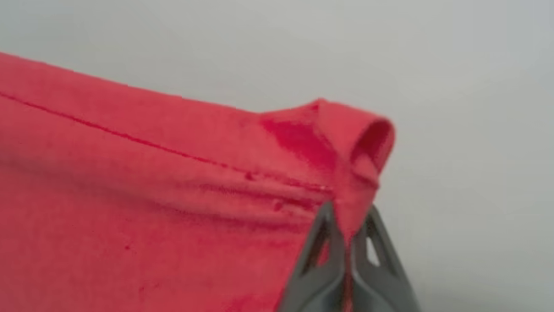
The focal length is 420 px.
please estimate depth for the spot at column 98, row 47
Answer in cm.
49.6 centimetres
